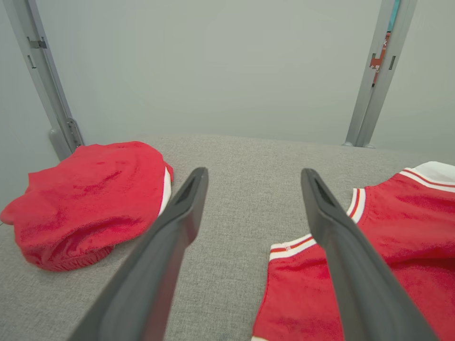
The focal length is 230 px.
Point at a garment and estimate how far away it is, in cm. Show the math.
Position in the image: (92, 201)
Edges: (18, 246), (161, 155)
Apparent span = √((161 - 18)² + (246 - 155)²) = 169 px
Physical span ≈ 16.2 cm
Depth = focal length · physical span / apparent span = 230 · 16.2 / 169 = 22.0 cm
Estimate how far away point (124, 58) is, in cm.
67.8
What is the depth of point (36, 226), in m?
0.181
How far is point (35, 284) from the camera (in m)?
0.188
